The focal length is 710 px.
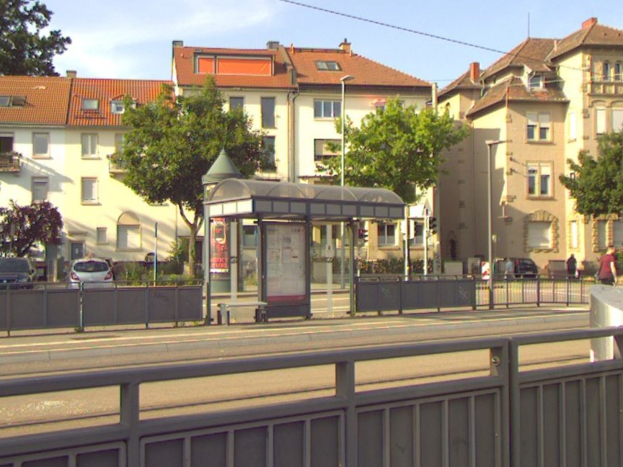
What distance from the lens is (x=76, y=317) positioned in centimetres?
1338

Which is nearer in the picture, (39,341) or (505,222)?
(39,341)

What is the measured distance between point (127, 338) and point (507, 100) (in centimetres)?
4763

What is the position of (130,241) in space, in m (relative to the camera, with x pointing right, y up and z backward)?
(-12.33, -0.56, -47.28)

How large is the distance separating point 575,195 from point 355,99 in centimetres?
1549

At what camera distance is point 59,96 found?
47.8 metres

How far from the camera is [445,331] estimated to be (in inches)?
578

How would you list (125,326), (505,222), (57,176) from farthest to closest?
(505,222) > (57,176) > (125,326)

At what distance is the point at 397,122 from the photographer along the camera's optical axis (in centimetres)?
4039

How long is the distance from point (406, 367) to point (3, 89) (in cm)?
4546

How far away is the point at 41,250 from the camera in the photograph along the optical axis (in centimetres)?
4560

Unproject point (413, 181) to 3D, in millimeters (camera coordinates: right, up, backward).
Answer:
(6779, 3366, -50103)

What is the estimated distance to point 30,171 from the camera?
1793 inches

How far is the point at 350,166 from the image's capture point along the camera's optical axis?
41670mm

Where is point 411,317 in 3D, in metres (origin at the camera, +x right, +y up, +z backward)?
(2.04, -1.70, -15.35)

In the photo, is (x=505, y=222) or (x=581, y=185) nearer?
(x=581, y=185)

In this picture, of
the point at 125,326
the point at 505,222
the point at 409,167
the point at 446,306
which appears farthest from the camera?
the point at 505,222

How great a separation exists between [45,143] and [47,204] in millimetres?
7005

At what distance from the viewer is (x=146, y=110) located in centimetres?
3862

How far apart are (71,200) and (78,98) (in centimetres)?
725

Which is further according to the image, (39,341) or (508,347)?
(508,347)

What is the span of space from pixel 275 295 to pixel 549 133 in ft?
143

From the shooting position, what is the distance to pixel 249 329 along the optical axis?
1263cm
